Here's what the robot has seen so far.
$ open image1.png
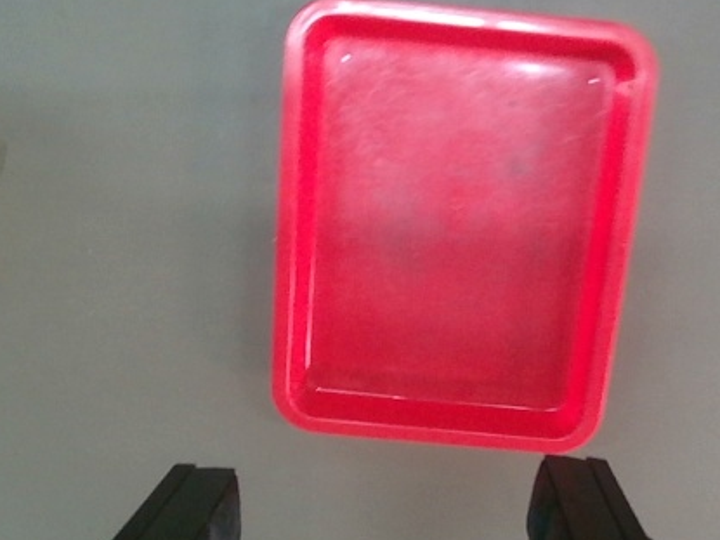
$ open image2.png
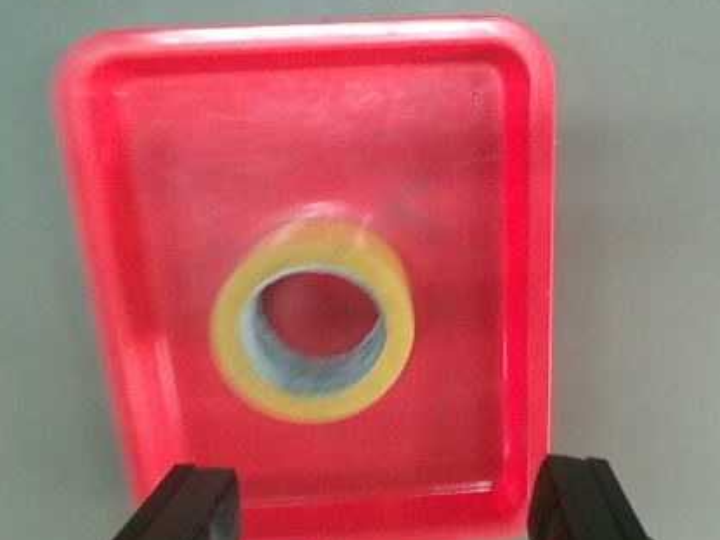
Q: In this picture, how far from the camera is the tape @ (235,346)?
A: 39.1 centimeters.
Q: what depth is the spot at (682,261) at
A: 41.0 centimeters.
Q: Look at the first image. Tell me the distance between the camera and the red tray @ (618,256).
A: 49.0 centimeters.
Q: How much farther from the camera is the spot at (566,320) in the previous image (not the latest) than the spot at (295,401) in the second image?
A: 13.3 centimeters.
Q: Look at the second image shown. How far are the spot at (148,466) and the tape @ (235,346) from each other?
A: 11.0 centimeters.
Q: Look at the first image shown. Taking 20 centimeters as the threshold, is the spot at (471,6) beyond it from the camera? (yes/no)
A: Yes.
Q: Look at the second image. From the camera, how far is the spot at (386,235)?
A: 41.2 centimeters.
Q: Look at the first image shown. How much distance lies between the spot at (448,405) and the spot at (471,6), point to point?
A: 31.6 centimeters.
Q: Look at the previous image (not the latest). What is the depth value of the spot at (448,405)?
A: 55.7 centimeters.
